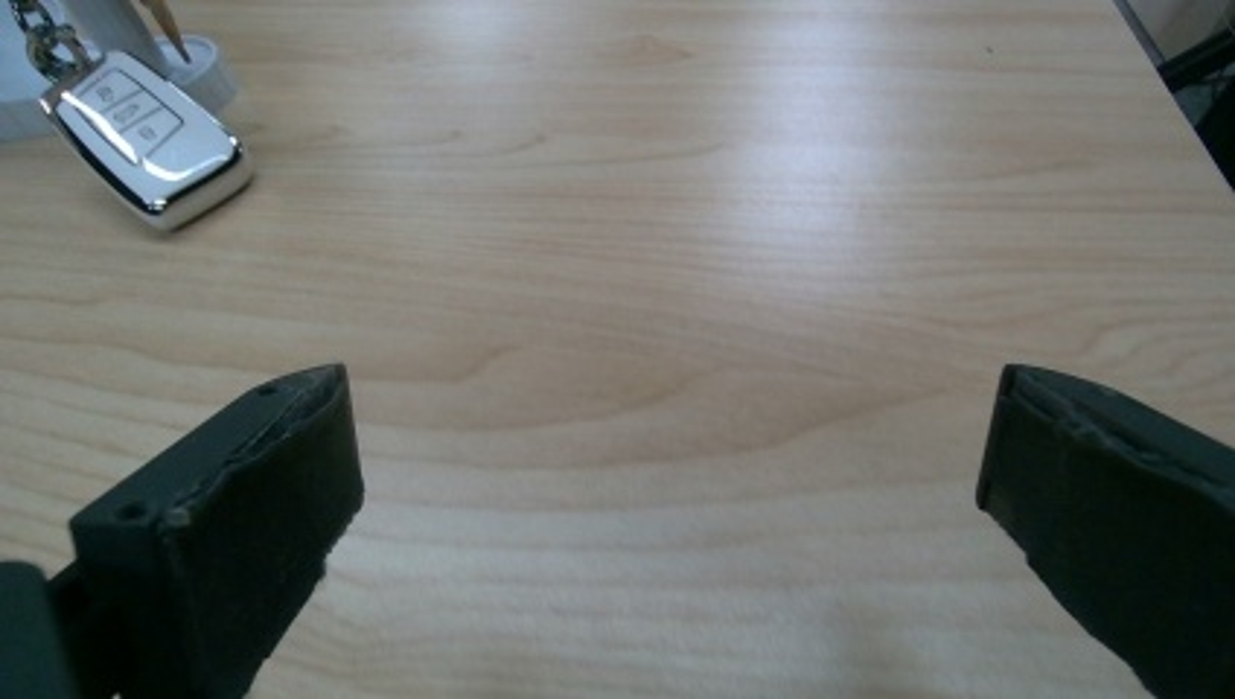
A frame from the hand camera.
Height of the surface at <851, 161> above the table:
0.0 inches
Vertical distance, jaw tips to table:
1.5 inches
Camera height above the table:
5.1 inches
